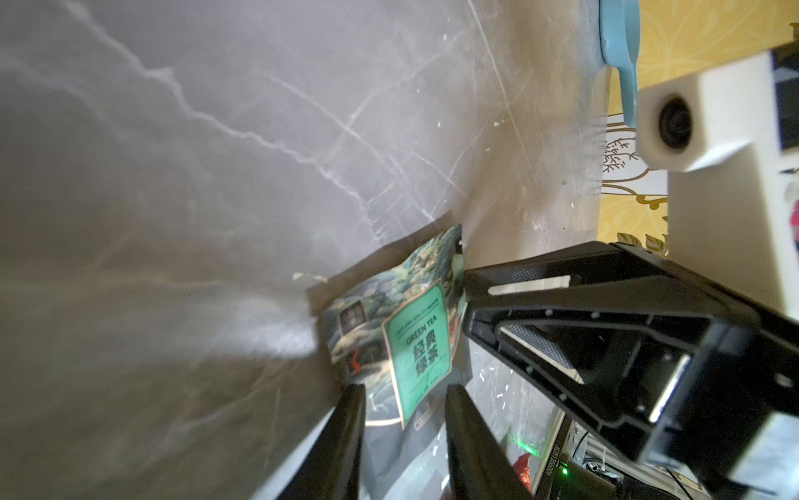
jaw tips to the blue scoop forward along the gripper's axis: 0.335 m
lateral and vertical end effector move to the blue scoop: 0.249 m to the right; 0.147 m up
